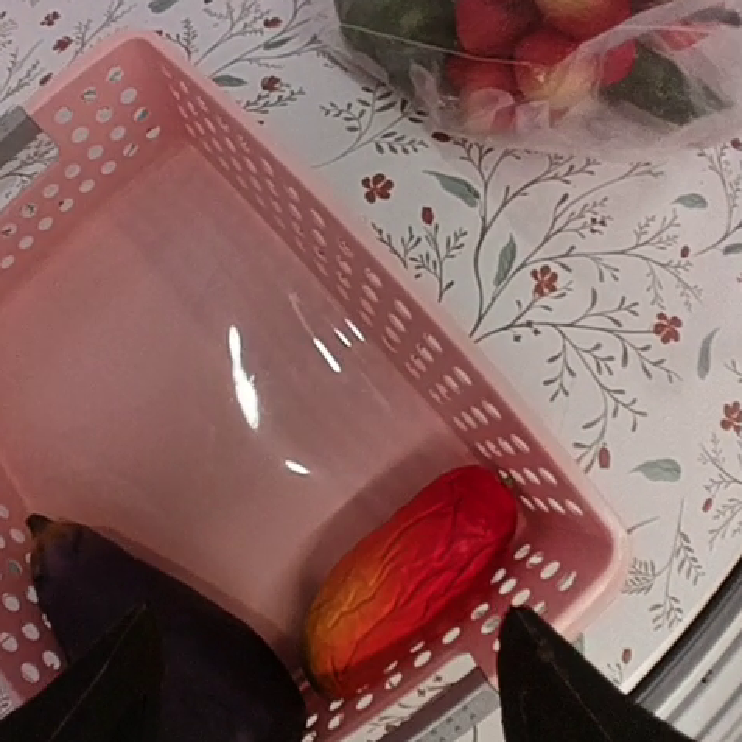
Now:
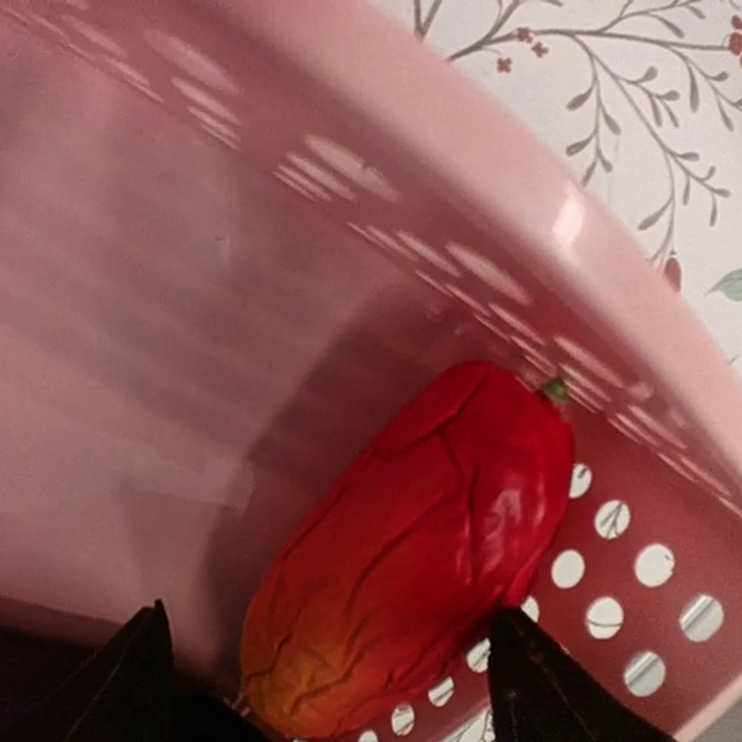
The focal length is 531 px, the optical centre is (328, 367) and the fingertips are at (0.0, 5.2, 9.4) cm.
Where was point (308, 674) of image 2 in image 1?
[353, 594]
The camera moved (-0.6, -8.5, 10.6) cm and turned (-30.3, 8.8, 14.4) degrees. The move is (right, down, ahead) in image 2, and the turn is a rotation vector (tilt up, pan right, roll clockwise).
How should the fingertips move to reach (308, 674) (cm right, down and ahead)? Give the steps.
In image 1: (353, 594)
Lens distortion: noticeable, but triangulation still works here
Without the rotation = (353, 594) rotated by (30.3, -8.8, -14.4) degrees = (289, 300)
Disparity in y = 300 - 674 = -374 px
Pixels from centre = 300 - 367 = -67 px
Depth = (focal length · move down - pixels from centre · move ahead) / disparity = (531 · (-8.5) - (-67) · 10.6) / (-374) = (-4513.5 - (-710.2)) / (-374) = -3803.3 / (-374) = 10.2 cm
Right of the camera ≈ -0.4 cm
Down from the camera ≈ 6.7 cm
From the fingertips = (right, down, depth) - fingertips = (-0.4, 6.7, 10.2) - (0.0, 5.2, 9.4) = (-0.4, 1.5, 0.8) cm
Would the fingertips close on that exact spot? maybe
